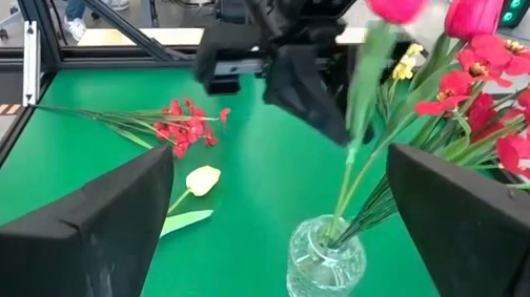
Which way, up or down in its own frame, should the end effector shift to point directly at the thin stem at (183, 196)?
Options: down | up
down
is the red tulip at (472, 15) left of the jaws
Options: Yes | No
No
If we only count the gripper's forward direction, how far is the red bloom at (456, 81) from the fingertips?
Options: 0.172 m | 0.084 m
0.084 m
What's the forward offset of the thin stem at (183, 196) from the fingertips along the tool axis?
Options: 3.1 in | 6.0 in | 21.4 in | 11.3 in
11.3 in
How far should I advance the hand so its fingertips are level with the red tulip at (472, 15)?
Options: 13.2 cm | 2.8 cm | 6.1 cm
13.2 cm
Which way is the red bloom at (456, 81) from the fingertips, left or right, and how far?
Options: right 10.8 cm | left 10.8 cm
right 10.8 cm
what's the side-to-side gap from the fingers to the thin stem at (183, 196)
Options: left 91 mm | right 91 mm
left 91 mm
